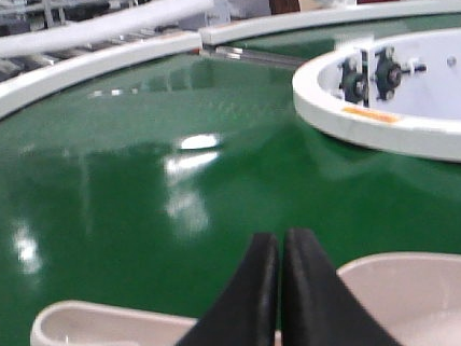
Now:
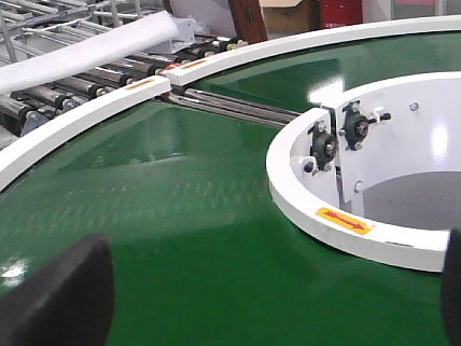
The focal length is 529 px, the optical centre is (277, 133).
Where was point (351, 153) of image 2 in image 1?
[382, 103]
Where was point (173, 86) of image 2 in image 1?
[205, 45]
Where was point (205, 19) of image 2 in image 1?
[242, 3]
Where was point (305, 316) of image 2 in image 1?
[323, 191]
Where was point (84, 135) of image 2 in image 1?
[112, 74]
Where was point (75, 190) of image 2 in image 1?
[97, 107]
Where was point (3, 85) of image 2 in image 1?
[39, 44]
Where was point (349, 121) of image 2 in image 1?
[381, 68]
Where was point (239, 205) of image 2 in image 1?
[261, 118]
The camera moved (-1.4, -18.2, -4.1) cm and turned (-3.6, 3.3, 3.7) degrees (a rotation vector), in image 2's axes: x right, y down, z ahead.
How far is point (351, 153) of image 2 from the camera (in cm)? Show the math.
Same point in image 1: (382, 103)
Lens distortion: small
With the camera's turn undone = (382, 103) rotated by (3.6, -3.3, -3.7) degrees = (348, 64)
Shift in y = 64 - 153 = -89 px
Pixels from centre = 64 - 133 = -69 px
Depth = (focal length * move down - pixels from centre * move ahead) / shift = (529 * (-18.2) - (-69) * (-4.1)) / (-89) = (-9627.8 - 282.9) / (-89) = -9910.7 / (-89) = 111.4 cm
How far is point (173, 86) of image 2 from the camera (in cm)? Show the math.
Same point in image 1: (205, 45)
Lens distortion: small
With the camera's turn undone = (205, 45) rotated by (3.6, -3.3, -3.7) degrees = (166, 15)
Shift in y = 15 - 86 = -71 px
Pixels from centre = 15 - 133 = -118 px
Depth = (focal length * move down - pixels from centre * move ahead) / shift = (529 * (-18.2) - (-118) * (-4.1)) / (-71) = (-9627.8 - 483.8) / (-71) = -10111.6 / (-71) = 142.4 cm
